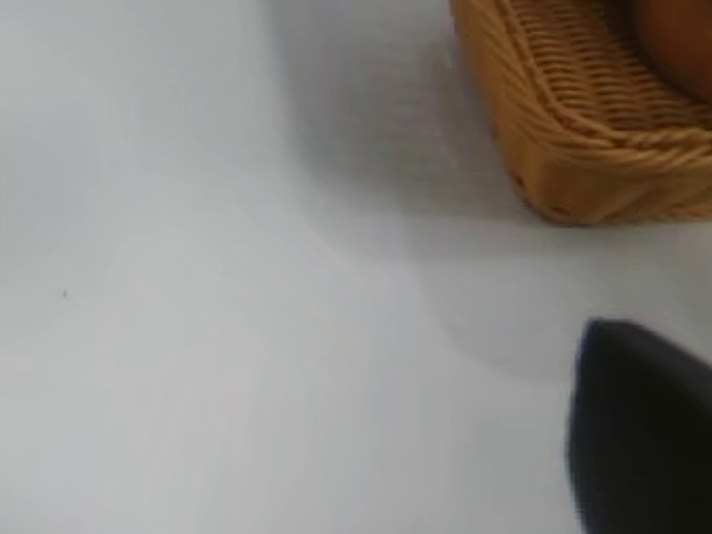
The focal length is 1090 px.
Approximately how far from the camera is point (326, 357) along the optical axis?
416 mm

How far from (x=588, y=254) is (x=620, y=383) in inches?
13.97

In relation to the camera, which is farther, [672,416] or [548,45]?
[548,45]

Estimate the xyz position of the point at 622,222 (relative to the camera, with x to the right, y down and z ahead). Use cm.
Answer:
(10.7, -1.9, 45.7)

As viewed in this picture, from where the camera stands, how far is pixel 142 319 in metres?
0.411

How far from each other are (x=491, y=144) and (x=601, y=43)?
0.081 m

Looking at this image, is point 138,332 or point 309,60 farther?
point 309,60

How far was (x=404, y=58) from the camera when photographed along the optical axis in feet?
1.684

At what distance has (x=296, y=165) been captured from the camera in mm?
466

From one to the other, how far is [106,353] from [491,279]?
0.156 meters

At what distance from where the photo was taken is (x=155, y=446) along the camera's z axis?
384mm

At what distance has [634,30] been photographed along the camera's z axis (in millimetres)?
528

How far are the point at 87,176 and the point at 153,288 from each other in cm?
6.2

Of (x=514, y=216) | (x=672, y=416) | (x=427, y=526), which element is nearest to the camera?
(x=672, y=416)

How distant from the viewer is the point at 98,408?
15.28 inches

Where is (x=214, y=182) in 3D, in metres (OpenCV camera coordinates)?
(-0.059, -0.035, 0.454)

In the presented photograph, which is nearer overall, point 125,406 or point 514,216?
point 125,406

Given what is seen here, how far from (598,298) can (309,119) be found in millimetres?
143

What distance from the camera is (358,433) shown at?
401 mm

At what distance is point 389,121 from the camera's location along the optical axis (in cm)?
48.9

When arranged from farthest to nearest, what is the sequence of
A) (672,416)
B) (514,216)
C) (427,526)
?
(514,216)
(427,526)
(672,416)

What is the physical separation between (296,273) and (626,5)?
22.6cm

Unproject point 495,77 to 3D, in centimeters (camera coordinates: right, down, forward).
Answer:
(5.4, -7.4, 42.4)
